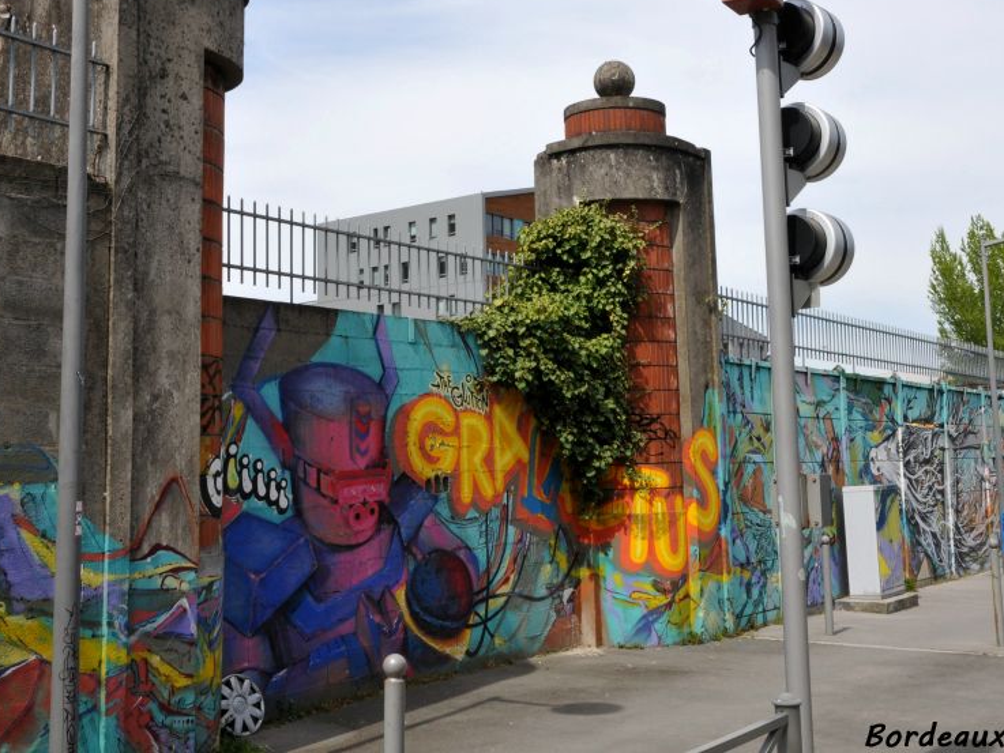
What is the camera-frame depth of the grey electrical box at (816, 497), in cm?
671.5
